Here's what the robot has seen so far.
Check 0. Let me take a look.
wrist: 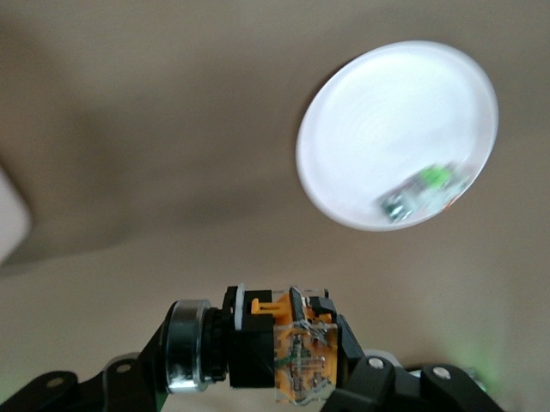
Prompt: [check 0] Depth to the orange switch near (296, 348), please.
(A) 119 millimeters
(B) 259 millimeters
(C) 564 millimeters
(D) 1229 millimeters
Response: A

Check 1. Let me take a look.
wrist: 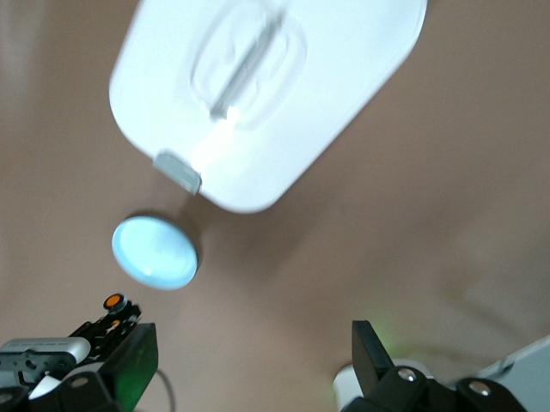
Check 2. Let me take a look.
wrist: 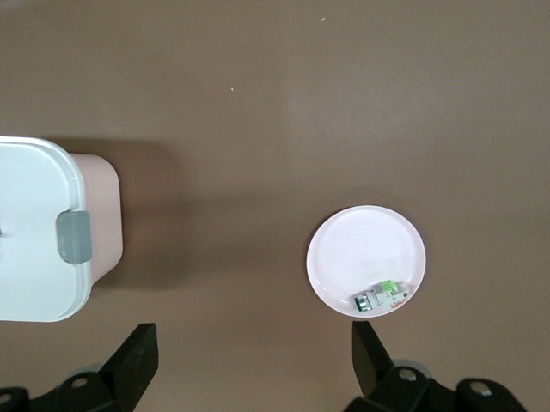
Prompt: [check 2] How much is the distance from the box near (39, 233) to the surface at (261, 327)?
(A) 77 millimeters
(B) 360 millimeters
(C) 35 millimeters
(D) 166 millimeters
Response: B

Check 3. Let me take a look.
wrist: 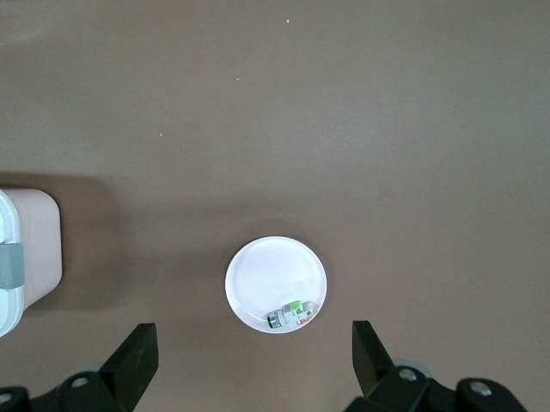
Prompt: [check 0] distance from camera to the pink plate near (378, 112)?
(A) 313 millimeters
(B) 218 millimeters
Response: A

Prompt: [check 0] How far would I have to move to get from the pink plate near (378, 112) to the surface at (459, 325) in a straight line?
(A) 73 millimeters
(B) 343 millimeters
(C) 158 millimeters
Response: B

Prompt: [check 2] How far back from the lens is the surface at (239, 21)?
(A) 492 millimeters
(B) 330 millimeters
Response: A

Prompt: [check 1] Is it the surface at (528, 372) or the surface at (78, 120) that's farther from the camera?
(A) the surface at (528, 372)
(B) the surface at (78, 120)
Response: A

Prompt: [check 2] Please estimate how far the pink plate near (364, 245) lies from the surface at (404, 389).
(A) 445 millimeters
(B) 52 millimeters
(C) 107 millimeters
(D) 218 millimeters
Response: A

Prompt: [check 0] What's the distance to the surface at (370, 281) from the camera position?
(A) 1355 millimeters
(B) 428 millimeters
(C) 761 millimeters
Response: B

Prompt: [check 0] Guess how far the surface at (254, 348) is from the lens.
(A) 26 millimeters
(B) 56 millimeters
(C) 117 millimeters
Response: C

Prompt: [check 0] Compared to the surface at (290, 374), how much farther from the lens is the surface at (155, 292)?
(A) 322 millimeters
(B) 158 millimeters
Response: A

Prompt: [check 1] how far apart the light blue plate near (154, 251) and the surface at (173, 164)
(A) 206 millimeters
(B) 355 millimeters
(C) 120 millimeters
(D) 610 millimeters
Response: B

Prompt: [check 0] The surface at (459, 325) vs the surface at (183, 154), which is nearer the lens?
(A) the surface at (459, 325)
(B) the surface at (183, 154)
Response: B

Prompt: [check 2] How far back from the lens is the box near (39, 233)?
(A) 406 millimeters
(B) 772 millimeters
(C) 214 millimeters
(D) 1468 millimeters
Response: A

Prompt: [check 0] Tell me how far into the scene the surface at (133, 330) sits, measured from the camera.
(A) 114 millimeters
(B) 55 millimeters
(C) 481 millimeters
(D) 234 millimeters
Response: C

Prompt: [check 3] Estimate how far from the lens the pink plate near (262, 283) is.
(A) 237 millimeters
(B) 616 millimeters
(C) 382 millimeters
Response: B

